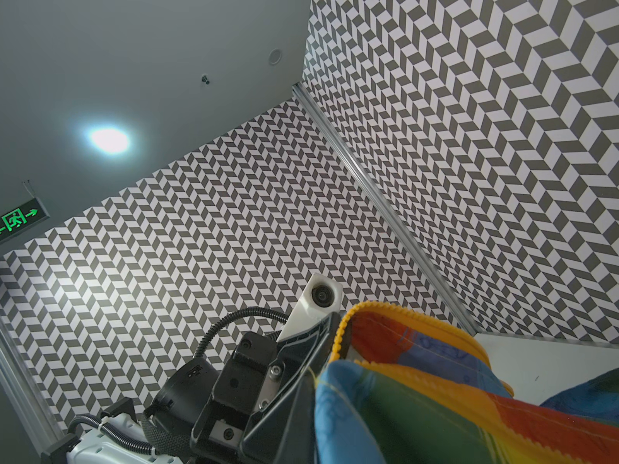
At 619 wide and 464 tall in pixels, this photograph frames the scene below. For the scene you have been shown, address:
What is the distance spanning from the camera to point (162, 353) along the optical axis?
0.648 metres

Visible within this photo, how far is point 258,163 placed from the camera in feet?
2.648

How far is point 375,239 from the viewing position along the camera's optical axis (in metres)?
0.823

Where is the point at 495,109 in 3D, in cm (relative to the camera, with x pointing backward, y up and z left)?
(-43.8, 19.3, -31.2)

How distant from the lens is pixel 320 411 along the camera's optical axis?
6.6 centimetres

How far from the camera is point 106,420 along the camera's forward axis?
12.58 inches

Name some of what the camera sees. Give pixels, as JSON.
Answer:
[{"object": "jacket", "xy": [419, 410]}]

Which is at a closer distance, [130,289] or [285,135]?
[130,289]

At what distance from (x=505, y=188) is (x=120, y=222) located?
2.991ft

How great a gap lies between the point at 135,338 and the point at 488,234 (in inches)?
35.05

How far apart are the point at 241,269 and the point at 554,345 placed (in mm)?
766

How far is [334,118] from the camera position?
0.819 metres

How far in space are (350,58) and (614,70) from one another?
46.6 cm

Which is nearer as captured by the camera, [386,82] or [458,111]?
[458,111]

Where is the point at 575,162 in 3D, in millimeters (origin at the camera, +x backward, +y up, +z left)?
(-387, 100, -401)

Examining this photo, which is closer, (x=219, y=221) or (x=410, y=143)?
(x=410, y=143)

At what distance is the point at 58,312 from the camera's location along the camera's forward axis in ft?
2.067

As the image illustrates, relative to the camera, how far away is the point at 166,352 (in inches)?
25.61
